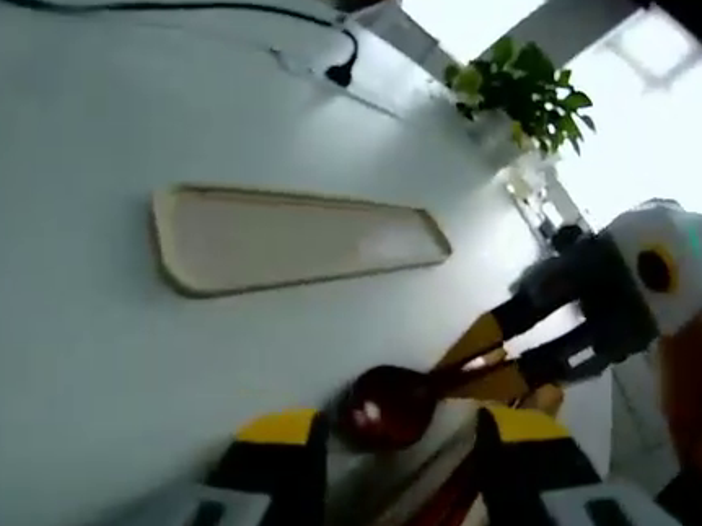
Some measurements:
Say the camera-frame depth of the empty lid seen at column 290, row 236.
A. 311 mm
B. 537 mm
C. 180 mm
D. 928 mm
C.
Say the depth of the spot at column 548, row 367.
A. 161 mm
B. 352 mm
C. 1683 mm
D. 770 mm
A.
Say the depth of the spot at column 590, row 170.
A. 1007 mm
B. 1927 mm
B.
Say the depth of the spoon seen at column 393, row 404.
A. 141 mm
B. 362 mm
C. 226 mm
A.
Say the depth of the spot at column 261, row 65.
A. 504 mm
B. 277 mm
B.
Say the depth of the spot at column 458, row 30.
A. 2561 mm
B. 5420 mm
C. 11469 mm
A.
